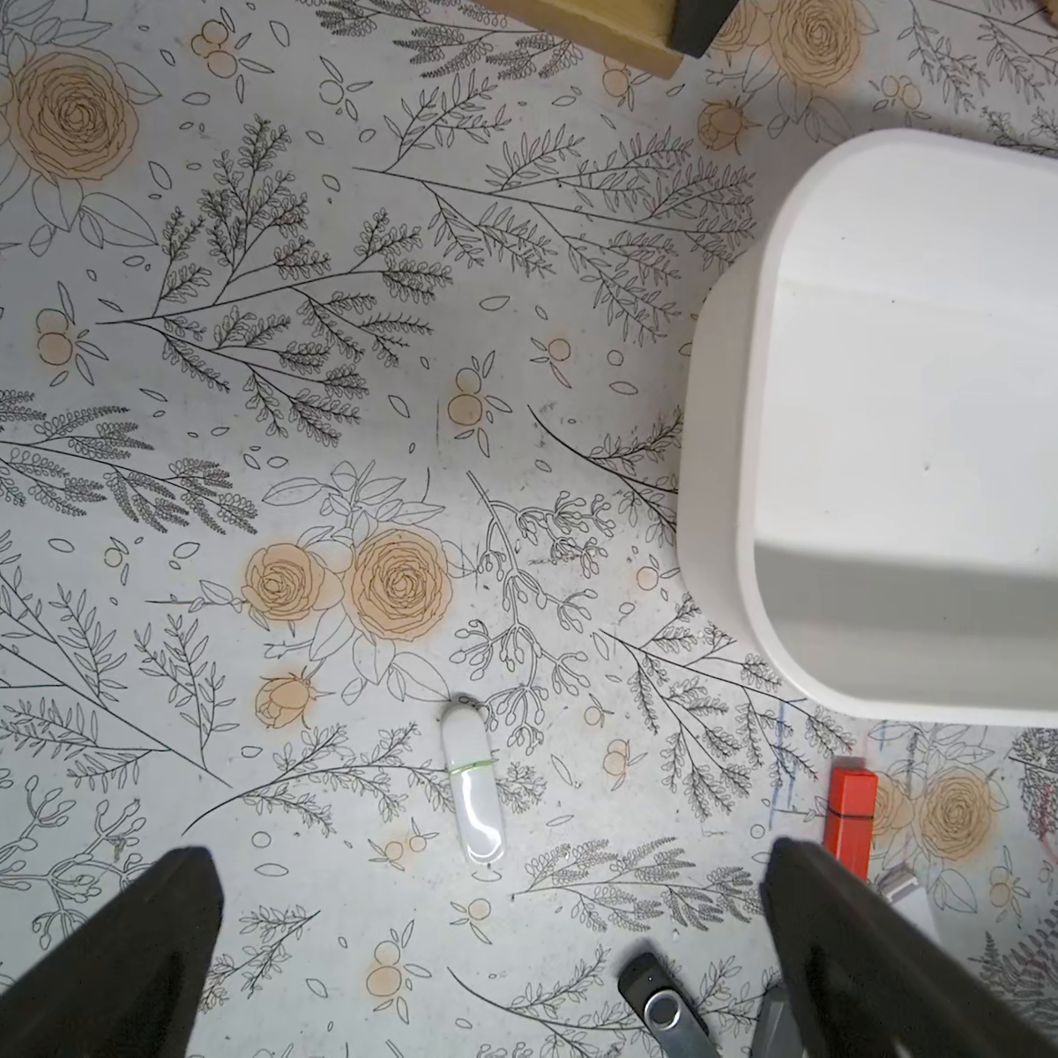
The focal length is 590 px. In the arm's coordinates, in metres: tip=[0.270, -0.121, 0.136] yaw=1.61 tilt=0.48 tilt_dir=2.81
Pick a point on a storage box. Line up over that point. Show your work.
Storage box: pixel (999, 440)
Where the gripper would land: (409, 664)
Gap right in the picture ≈ 0.249 m
Gap up in the picture ≈ 0.081 m
Picture right, in the arm's axes = (cos(yaw), sin(yaw)) = (cos(1.61), sin(1.61)) = (-0.039, 0.999)
Picture up, in the arm's axes = (-sin(yaw), cos(yaw)) = (-0.999, -0.039)
Move = gap right × picture right + gap up × picture up = 0.249 × (-0.039, 0.999) + 0.081 × (-0.999, -0.039) = (-0.091, 0.246) m
Target = tip + move = (0.270, -0.121) + (-0.091, 0.246) = (0.179, 0.125) m
Distance to move = √((-0.091)² + 0.246²) = 0.262 m
Lined up before moving (within 0.02 m)? 0.262 ≥ 0.02, so no
